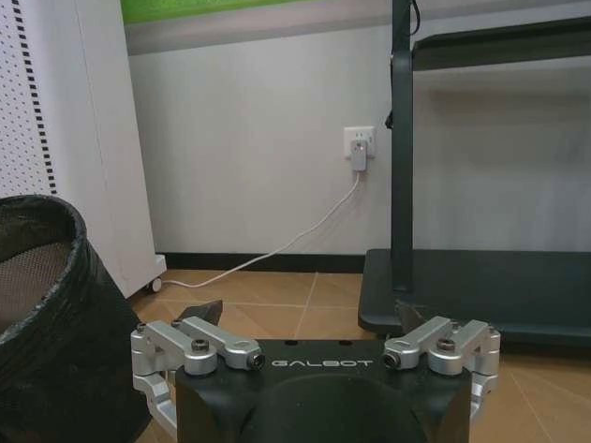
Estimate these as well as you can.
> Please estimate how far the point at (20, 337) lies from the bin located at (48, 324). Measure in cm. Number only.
2.2
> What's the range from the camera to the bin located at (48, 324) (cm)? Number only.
29.1
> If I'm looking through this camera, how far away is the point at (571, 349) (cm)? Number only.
68.7
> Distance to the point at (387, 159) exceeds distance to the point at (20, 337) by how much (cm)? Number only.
76.5
